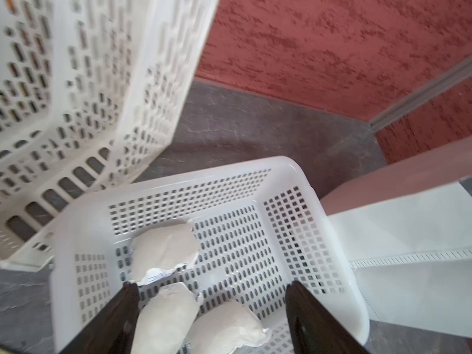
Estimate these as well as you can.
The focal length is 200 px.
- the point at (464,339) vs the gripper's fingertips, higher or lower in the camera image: lower
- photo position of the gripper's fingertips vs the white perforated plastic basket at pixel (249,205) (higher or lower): lower
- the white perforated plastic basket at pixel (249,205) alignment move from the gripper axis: 73 millimeters right; 138 millimeters down
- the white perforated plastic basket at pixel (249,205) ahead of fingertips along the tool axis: 270 millimeters
